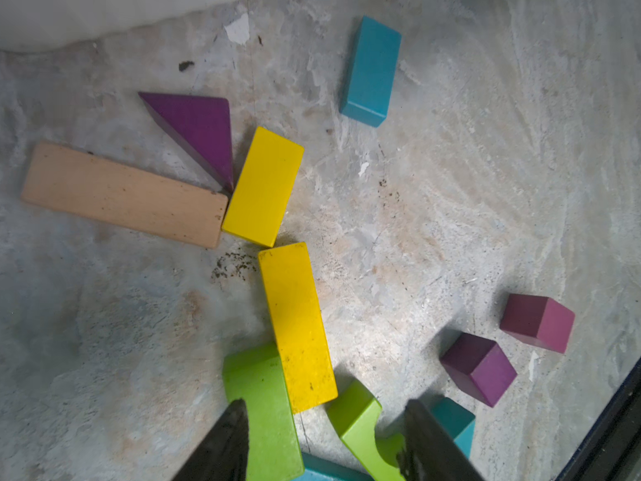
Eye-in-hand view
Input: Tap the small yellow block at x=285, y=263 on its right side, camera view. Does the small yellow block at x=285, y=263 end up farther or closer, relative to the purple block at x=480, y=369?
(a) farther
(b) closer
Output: a
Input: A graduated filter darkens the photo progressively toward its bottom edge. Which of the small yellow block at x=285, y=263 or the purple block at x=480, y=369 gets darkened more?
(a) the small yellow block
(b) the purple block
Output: b
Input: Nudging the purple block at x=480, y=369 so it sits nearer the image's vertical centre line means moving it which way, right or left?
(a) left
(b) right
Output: a
